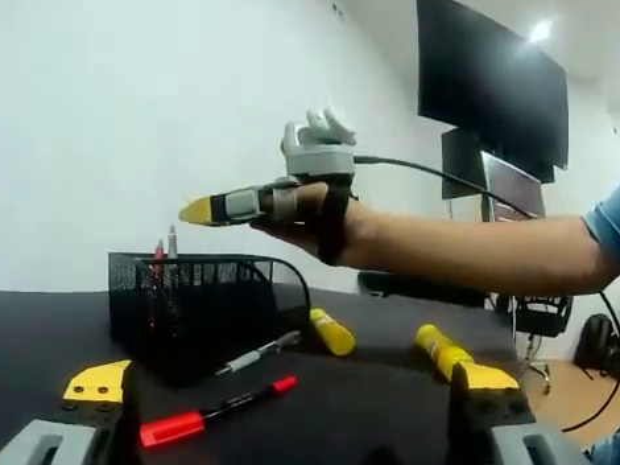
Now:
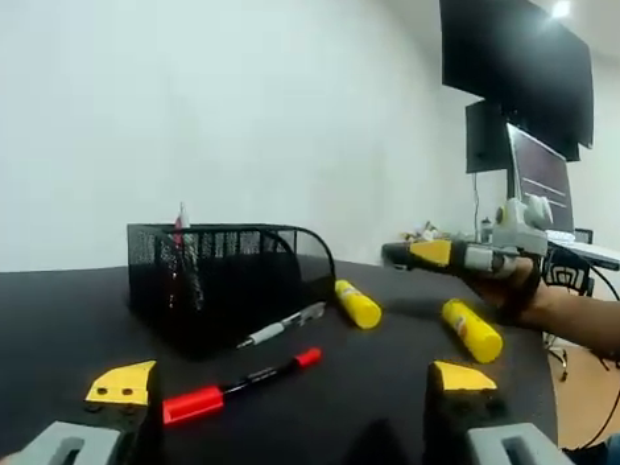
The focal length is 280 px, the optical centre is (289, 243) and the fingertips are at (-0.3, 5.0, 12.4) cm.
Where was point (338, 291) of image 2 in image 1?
[313, 319]
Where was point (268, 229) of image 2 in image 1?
[245, 259]
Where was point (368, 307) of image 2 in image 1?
[342, 334]
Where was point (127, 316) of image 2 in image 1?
[108, 343]
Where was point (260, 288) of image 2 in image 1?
[237, 317]
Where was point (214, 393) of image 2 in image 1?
[194, 417]
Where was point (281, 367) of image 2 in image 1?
[259, 393]
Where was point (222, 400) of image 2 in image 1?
[202, 424]
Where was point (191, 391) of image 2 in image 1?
[172, 415]
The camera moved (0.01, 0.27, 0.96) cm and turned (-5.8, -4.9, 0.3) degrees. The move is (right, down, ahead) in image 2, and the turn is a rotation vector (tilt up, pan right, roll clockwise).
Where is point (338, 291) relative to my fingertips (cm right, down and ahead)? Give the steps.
Same point in image 1: (313, 319)
Lens distortion: small
With the camera's turn undone = (313, 319) rotated by (5.8, 4.9, -0.3) degrees = (337, 290)
Shift in x = 337 - 338 = -1 px, too small to triangulate
Depth: about 35.8 cm
Right of the camera: about 6.4 cm
Down from the camera: about 6.3 cm
Offset = (right, down, depth) - fingertips = (6.4, 6.3, 35.8) - (-0.3, 5.0, 12.4) = (6.7, 1.3, 23.4) cm
Would closing now pinch that exact spot? no
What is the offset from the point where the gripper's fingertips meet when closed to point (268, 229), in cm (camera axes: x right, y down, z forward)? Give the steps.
Same point in image 1: (245, 259)
Lens distortion: small
With the camera's turn undone = (245, 259) rotated by (5.8, 4.9, -0.3) degrees = (269, 231)
Shift in y = 231 - 229 = 2 px, too small to triangulate
Depth: about 35.6 cm
Right of the camera = (x - centre x) * depth / focal length = (268 - 289) * 35.6 / 280 = -2.7 cm
Down from the camera = (y - centre y) * depth / focal length = (229 - 243) * 35.6 / 280 = -1.8 cm
Offset = (right, down, depth) - fingertips = (-2.7, -1.8, 35.6) - (-0.3, 5.0, 12.4) = (-2.4, -6.8, 23.2) cm
Would closing now pinch that exact spot? no
